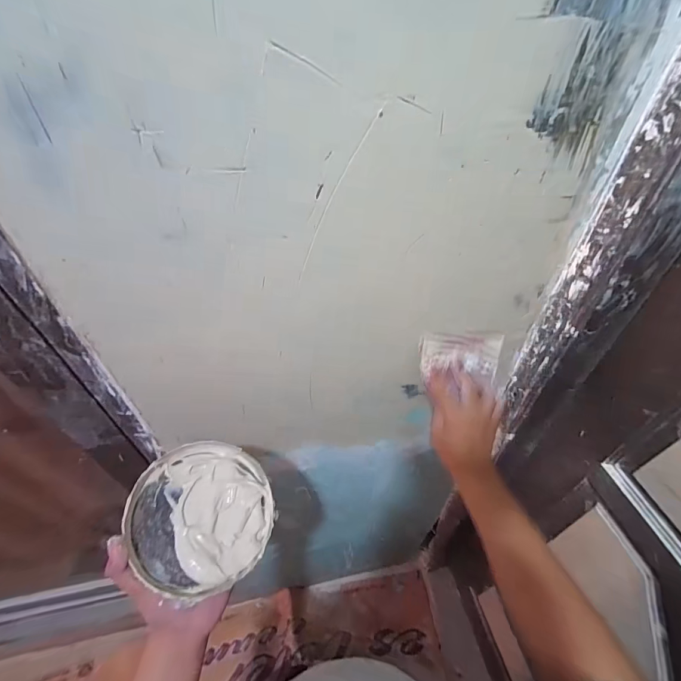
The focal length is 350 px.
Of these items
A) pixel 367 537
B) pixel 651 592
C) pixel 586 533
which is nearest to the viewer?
pixel 651 592

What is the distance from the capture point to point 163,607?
1.072 ft

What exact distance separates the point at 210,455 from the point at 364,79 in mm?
417

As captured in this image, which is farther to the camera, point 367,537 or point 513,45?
point 367,537

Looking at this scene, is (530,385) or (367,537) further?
(367,537)

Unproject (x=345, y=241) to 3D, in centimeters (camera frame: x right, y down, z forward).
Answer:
(0.5, -10.1, 35.4)

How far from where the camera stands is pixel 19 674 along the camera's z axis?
1.04 m

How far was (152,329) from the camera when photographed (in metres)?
0.40

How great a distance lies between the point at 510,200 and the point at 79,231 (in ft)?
1.35

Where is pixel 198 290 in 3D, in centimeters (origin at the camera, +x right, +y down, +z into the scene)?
(-15.1, -5.3, 36.7)

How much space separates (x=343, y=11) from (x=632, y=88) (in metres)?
0.26

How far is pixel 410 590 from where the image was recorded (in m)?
1.24

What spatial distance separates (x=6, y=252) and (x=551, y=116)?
49.4cm

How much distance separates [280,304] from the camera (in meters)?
0.39

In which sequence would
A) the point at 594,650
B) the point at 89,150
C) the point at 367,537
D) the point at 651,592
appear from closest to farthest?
the point at 89,150
the point at 594,650
the point at 651,592
the point at 367,537

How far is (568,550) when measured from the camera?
2.140 ft

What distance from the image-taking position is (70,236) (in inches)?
11.95

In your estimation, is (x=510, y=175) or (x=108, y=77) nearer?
(x=108, y=77)

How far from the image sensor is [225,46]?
238mm

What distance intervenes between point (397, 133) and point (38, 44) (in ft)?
0.83

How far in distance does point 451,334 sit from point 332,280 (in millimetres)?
195

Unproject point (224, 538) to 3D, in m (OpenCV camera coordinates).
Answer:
(-0.126, 0.214, 0.375)

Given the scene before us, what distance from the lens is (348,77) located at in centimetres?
26.2
